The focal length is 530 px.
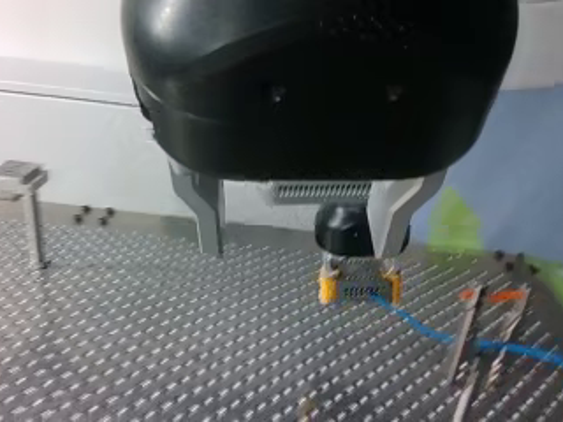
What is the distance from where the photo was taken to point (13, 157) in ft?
3.650

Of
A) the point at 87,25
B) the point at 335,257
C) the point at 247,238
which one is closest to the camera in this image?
the point at 335,257

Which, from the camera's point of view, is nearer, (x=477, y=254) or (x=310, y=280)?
(x=310, y=280)

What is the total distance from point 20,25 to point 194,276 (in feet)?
3.252

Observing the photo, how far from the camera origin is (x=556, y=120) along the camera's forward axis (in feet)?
3.383

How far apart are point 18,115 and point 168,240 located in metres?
0.651

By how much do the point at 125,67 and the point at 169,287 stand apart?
2.960 feet

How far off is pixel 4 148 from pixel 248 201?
525 millimetres

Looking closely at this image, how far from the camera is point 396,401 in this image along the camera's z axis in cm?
42.2

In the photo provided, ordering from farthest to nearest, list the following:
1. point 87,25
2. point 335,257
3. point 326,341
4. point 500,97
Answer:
point 87,25
point 500,97
point 326,341
point 335,257

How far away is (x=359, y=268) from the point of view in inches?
17.31

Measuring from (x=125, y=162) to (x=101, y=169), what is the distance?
0.056m

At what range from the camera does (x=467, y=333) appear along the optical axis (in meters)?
0.275

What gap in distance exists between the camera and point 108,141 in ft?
3.633

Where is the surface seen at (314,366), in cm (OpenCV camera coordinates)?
(2.7, 13.1, 44.8)

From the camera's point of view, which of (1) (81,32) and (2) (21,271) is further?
(1) (81,32)

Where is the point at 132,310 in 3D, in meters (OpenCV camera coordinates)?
(-0.137, 0.092, 0.486)

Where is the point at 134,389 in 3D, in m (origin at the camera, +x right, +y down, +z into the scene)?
(-0.111, 0.135, 0.397)

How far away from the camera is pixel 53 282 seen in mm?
512

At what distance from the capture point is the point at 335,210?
41.3 centimetres

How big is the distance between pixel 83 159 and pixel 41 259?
24.90 inches

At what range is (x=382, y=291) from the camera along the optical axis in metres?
0.435

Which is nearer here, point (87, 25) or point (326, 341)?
point (326, 341)
